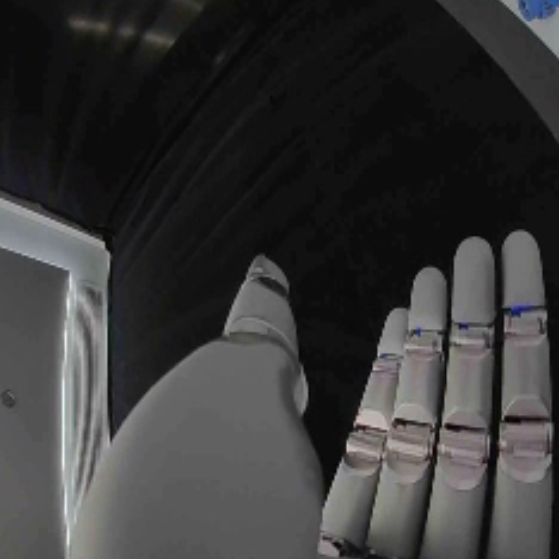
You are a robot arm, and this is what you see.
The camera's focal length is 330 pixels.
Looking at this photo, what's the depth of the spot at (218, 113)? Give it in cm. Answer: Approximately 115.8 centimetres.
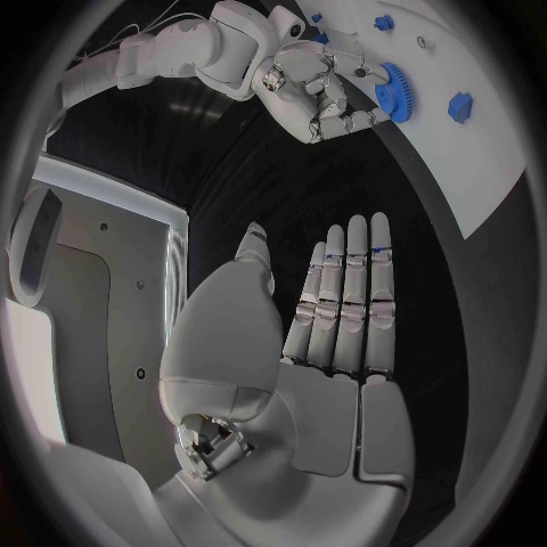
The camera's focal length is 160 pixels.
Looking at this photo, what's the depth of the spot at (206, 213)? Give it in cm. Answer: Approximately 122.2 centimetres.
